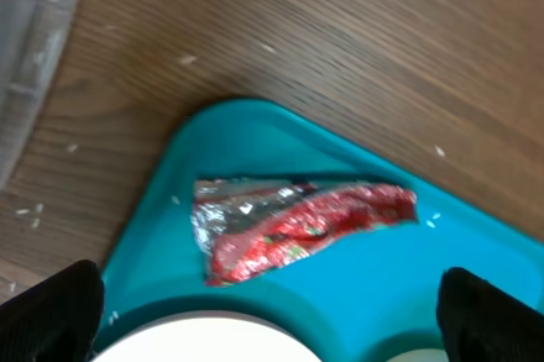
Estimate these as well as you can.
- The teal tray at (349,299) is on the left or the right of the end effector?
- Right
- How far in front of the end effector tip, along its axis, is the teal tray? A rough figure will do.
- Roughly 126 millimetres
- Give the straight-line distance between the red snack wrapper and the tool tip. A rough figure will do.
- Roughly 127 millimetres
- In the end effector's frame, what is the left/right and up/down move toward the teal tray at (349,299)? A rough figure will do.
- Right 53 millimetres, then down 144 millimetres
